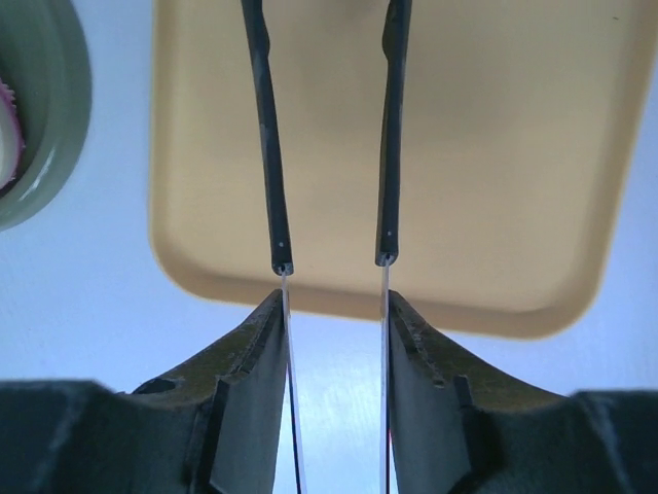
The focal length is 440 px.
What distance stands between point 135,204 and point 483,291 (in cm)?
18.4

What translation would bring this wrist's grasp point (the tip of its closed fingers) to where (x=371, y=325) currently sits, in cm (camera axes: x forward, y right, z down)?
(8.4, 2.0, 2.4)

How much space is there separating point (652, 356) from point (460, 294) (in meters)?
0.11

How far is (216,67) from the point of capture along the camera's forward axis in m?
0.21

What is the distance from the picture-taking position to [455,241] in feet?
0.72

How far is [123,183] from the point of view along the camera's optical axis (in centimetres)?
23.0

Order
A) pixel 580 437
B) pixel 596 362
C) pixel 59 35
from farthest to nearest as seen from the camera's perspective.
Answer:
pixel 596 362 > pixel 59 35 > pixel 580 437

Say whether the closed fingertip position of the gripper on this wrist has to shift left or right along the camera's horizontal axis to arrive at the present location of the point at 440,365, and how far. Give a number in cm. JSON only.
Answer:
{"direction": "right", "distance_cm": 1.9}

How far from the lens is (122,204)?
23.2cm

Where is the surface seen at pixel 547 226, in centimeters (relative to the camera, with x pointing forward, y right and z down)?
(21.3, 10.7, -1.0)

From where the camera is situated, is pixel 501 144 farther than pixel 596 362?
No

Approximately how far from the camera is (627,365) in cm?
22.5

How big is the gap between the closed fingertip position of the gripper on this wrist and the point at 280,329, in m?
0.04

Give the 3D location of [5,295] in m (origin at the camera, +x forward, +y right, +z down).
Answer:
(0.249, -0.180, 0.027)

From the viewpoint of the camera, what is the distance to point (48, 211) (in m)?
0.24

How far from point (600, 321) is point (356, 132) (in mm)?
157

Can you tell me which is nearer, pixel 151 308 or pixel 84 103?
pixel 84 103

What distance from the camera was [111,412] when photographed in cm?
3.7

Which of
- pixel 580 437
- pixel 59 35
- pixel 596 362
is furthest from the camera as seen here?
pixel 596 362

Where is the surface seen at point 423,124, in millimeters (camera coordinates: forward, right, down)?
(208, 44, -58)

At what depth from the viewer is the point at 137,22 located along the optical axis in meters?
0.21

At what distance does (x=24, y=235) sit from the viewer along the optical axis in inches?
9.47

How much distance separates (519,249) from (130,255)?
0.660 feet

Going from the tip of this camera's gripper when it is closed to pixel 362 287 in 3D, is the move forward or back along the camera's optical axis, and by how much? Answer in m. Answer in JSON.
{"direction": "forward", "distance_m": 0.078}

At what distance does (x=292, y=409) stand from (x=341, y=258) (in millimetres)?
91

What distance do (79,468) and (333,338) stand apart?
208 millimetres
